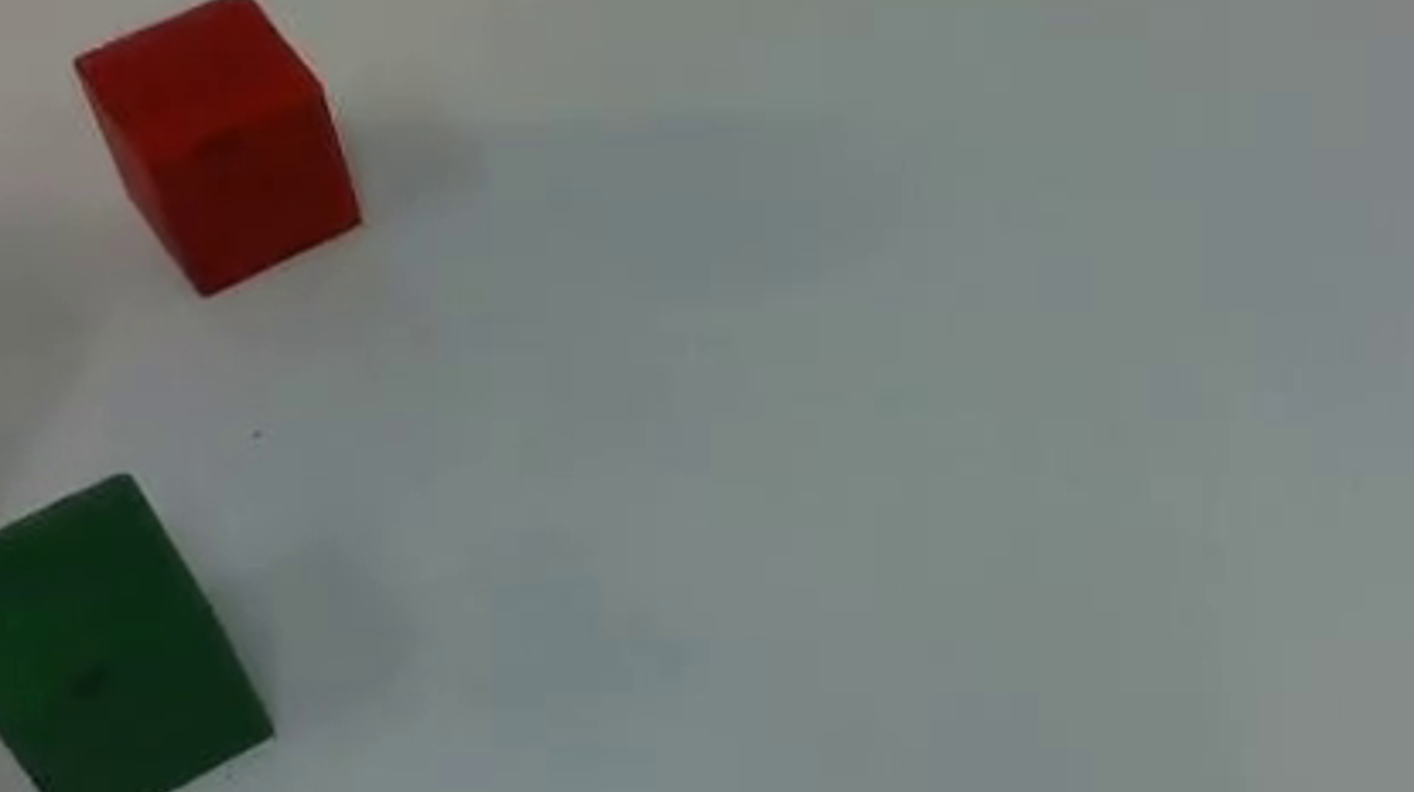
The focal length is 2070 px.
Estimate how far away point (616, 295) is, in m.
0.55
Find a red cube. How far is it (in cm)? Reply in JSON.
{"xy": [223, 134], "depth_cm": 52.5}
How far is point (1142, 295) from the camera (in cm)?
54.7
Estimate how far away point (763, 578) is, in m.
0.50
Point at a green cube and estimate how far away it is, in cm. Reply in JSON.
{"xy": [90, 657], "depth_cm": 43.2}
